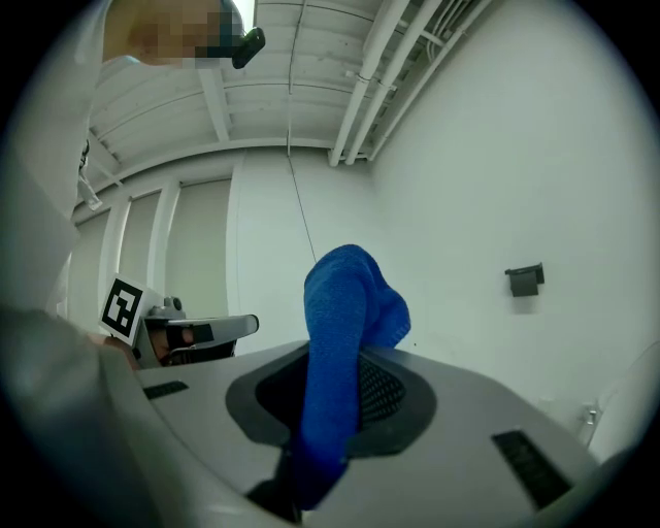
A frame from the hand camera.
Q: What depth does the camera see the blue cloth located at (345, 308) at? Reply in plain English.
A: In this image, the depth of the blue cloth located at (345, 308) is roughly 0.09 m.
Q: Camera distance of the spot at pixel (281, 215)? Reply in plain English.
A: From the lens, the spot at pixel (281, 215) is about 1.35 m away.
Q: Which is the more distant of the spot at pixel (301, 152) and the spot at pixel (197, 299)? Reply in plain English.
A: Measured from the camera, the farther of the spot at pixel (301, 152) and the spot at pixel (197, 299) is the spot at pixel (301, 152).
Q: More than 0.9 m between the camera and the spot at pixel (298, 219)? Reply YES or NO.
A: YES.
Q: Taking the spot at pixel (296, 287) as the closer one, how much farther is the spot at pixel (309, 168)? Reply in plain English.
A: The camera's distance to the spot at pixel (309, 168) is greater than its distance to the spot at pixel (296, 287) by 0.25 m.
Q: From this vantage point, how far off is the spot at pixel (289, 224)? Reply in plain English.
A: The camera is separated from the spot at pixel (289, 224) by 1.35 m.
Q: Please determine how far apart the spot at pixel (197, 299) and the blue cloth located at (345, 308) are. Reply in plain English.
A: The direct distance between the spot at pixel (197, 299) and the blue cloth located at (345, 308) works out to 1.71 m.
